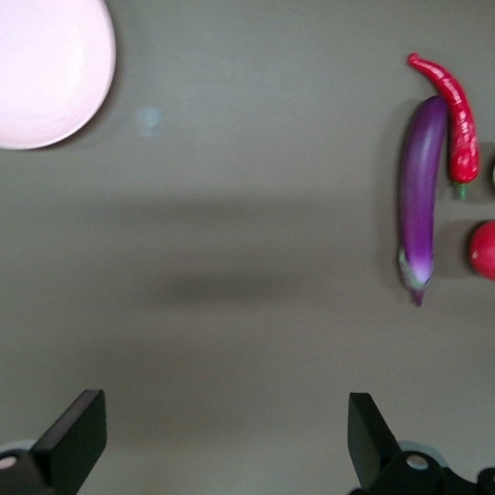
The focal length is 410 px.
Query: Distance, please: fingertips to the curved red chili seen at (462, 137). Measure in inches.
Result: 17.1 in
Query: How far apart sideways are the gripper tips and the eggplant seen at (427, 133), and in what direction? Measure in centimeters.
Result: right: 20.0 cm
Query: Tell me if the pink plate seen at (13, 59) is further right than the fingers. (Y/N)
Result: N
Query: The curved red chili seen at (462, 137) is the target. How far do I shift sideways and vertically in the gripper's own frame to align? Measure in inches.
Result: right: 9.7 in, then up: 6.2 in
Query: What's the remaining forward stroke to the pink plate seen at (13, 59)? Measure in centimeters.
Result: 27.2 cm
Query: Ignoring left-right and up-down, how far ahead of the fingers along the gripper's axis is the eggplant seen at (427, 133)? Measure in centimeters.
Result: 30.3 cm
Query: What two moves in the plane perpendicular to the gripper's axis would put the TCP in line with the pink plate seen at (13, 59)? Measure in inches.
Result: left: 9.3 in, then up: 9.0 in
